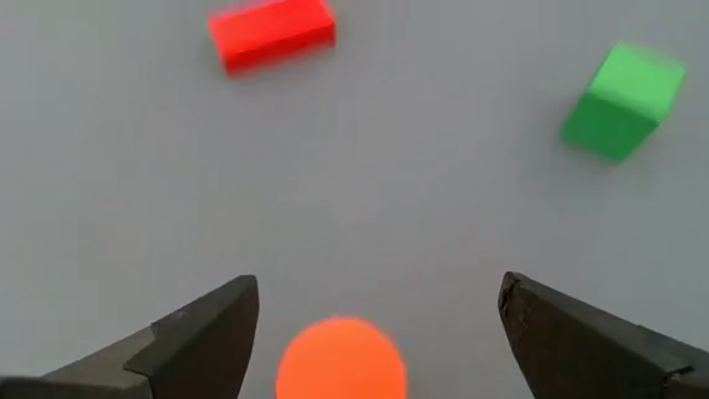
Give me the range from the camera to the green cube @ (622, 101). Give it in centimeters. Around 15.6 cm.
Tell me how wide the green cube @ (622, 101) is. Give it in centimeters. Around 3.0 cm.
